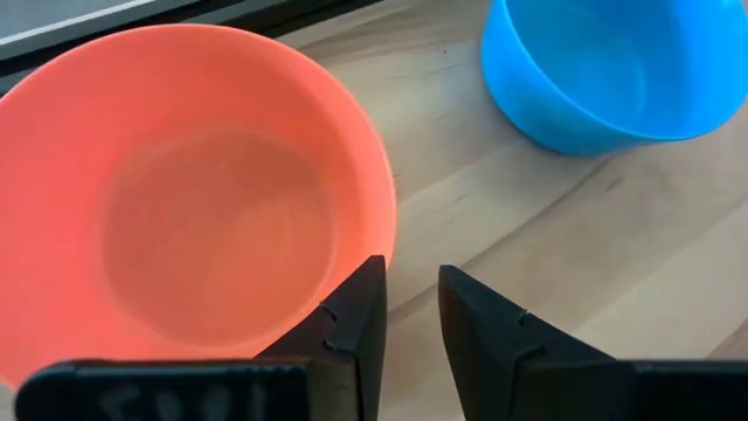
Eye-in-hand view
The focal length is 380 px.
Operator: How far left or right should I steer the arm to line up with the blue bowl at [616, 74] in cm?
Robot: right: 11.9 cm
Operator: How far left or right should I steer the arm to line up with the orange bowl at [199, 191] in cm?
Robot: left: 8.1 cm
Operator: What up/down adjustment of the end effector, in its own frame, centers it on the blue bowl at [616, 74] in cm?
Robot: up: 5.7 cm
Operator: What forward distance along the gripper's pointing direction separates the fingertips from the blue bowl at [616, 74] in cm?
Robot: 12.0 cm
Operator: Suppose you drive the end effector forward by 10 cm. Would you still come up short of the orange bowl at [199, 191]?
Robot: no
